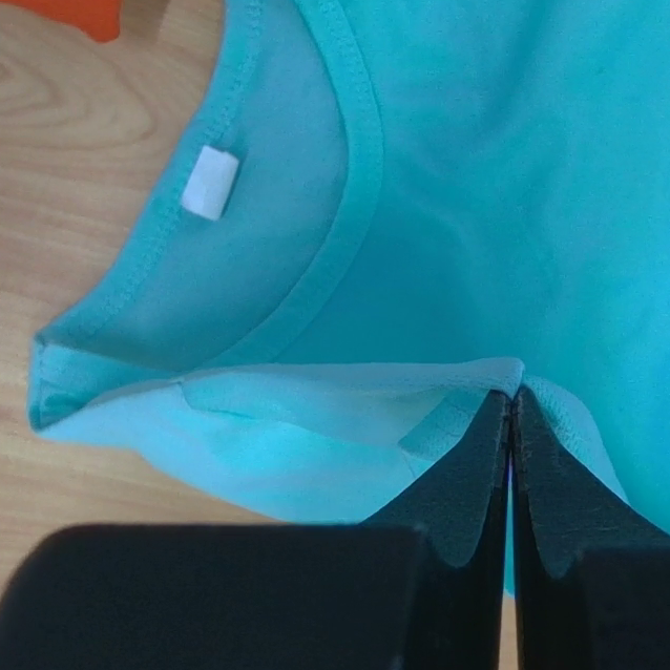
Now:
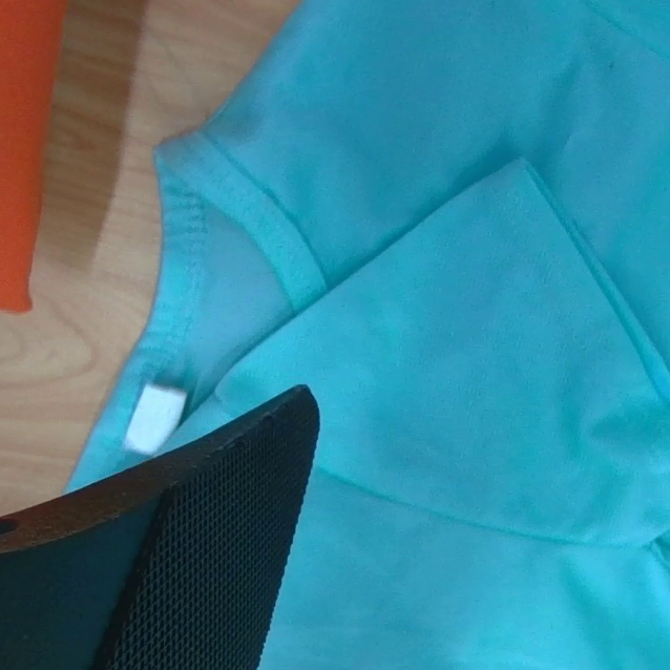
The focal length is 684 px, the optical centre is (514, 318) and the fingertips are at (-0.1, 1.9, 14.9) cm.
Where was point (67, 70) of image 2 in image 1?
out of view
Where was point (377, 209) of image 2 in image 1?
[414, 5]
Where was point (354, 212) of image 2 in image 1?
[395, 5]
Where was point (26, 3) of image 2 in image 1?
out of view
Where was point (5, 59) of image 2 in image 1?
out of view
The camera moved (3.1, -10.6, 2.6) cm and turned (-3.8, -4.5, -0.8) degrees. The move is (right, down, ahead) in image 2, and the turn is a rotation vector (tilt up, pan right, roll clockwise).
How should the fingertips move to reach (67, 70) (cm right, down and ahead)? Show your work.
Match in image 1: out of view, so can't triangulate
Depth by eye ≈ 20.8 cm
Right of the camera ≈ -13.8 cm
Down from the camera ≈ -7.6 cm
From the fingertips = (right, down, depth) − fingertips = (-13.8, -7.6, 20.8) − (-0.1, 1.9, 14.9) = (-13.7, -9.5, 5.9) cm
Between the fingers? no
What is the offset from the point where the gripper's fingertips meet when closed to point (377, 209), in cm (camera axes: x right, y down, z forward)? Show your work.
Match in image 1: (414, 5)
Lens distortion: small
Without the rotation = (414, 5) rotated by (3.8, 4.5, 0.8) degrees = (471, -50)
Shift in y = -50 − 209 = -259 px
Pixels from centre = -50 − 318 = -368 px
Depth = (focal length × move down − pixels from centre × move ahead) ÷ shift = (684 × (-10.6) − (-368) × 2.6) ÷ (-259) = (-7250.4 − (-956.8)) ÷ (-259) = -6293.6 ÷ (-259) = 24.3 cm
Right of the camera = (x − centre x) × depth ÷ focal length = (377 − 514) × 24.3 ÷ 684 = -4.9 cm
Down from the camera = (y − centre y) × depth ÷ focal length = (209 − 318) × 24.3 ÷ 684 = -3.9 cm
From the fingertips = (right, down, depth) − fingertips = (-4.9, -3.9, 24.3) − (-0.1, 1.9, 14.9) = (-4.8, -5.8, 9.4) cm
Between the fingers? no
